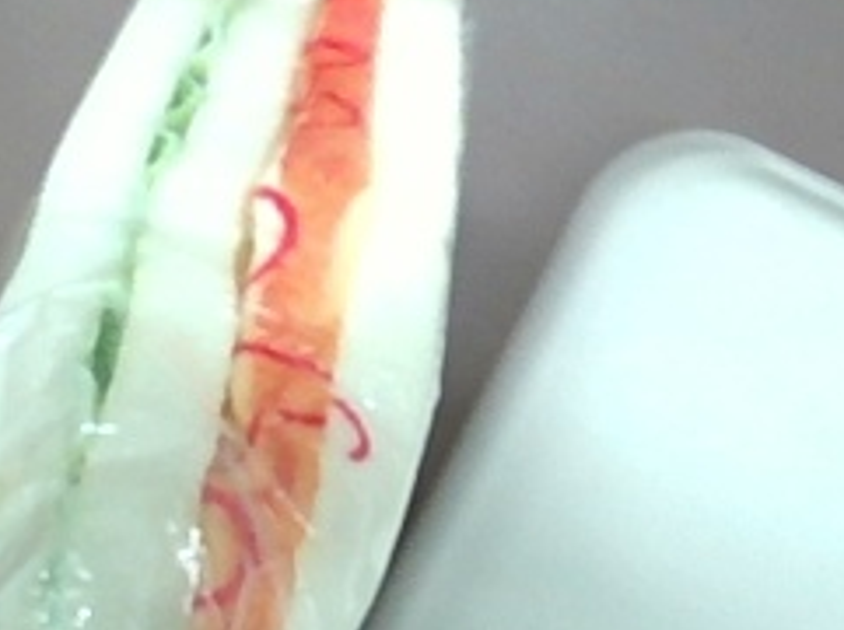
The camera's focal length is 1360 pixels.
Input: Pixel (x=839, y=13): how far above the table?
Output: ~0 mm.
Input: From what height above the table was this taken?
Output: ~377 mm.
